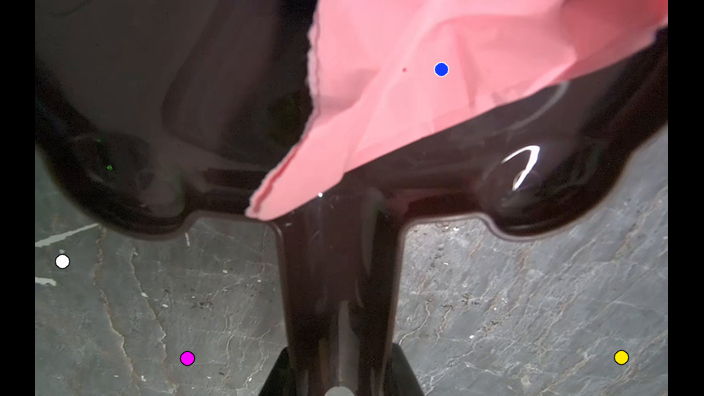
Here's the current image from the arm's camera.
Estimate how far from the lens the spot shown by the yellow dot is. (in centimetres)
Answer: 15
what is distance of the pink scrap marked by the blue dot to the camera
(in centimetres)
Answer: 6
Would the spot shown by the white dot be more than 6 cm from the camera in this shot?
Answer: Yep.
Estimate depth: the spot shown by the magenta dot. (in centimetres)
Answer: 15
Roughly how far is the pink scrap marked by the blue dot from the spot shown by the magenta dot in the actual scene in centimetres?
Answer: 17
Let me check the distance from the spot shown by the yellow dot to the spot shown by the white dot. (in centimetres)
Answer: 27
